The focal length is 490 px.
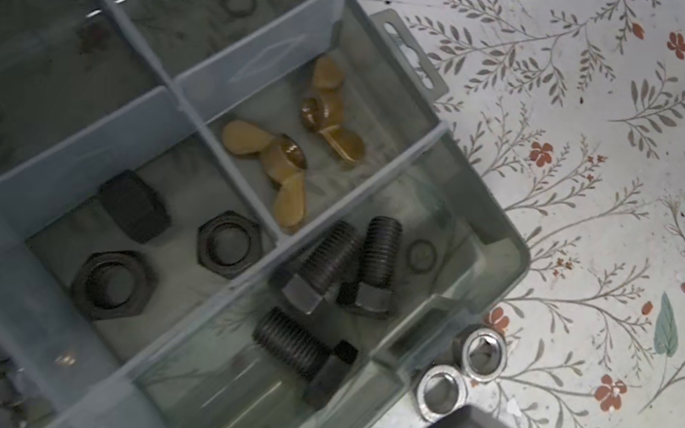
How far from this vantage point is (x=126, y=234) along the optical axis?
8.23 inches

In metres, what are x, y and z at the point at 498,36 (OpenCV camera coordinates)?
(0.087, -0.093, 0.260)

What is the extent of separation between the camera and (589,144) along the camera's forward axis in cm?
25.8

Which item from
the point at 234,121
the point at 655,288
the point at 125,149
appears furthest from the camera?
the point at 655,288

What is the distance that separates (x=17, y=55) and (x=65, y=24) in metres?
0.020

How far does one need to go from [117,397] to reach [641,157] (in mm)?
271

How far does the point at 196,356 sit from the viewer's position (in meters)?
0.226

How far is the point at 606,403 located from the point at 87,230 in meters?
0.252

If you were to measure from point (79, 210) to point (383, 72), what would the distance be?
0.131 meters

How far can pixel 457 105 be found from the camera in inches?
9.94

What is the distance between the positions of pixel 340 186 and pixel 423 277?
57 mm

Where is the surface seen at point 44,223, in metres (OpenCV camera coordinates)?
(-0.106, 0.002, 0.219)

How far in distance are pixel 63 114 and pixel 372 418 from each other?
168 millimetres

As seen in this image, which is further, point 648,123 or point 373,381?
point 648,123

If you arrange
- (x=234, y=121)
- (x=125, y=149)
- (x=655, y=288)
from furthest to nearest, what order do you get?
(x=655, y=288), (x=234, y=121), (x=125, y=149)

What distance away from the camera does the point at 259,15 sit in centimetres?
24.5

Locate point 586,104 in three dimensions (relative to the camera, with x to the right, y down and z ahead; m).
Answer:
(0.142, -0.060, 0.261)

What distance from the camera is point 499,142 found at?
0.828 ft

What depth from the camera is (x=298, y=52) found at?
22.3 cm

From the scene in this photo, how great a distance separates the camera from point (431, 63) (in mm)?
253

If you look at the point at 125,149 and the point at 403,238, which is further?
the point at 403,238

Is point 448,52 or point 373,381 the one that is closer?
point 373,381

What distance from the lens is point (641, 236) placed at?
0.834 feet
